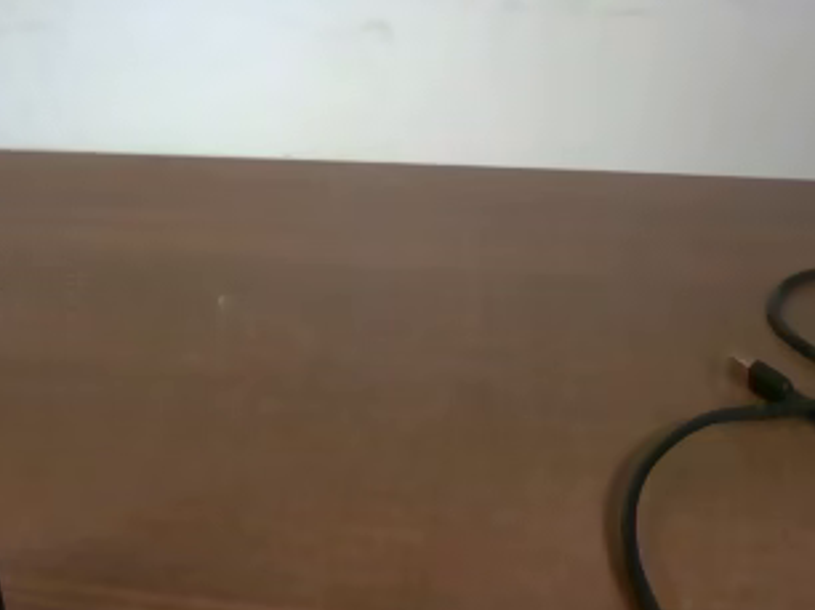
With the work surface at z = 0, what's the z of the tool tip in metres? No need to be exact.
0.17

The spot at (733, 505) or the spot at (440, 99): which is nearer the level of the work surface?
spot at (733, 505)

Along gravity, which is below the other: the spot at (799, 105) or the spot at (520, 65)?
spot at (799, 105)

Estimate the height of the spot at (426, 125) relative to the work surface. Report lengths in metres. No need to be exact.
0.03

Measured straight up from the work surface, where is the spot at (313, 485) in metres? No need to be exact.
0.00

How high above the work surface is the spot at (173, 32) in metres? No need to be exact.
0.09

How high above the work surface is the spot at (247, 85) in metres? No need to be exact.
0.05

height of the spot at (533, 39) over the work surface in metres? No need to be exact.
0.09

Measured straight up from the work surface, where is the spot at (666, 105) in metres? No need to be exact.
0.05

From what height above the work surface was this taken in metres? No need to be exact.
0.25

